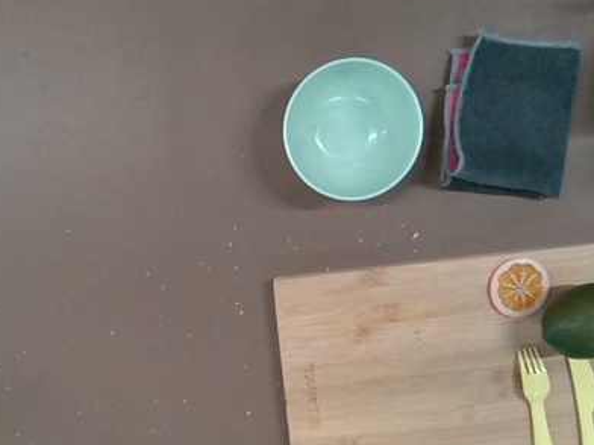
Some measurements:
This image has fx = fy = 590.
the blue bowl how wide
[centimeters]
About 12.0 centimeters

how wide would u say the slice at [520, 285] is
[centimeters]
About 5.8 centimeters

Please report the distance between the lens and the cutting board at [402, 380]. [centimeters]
About 57.9 centimeters

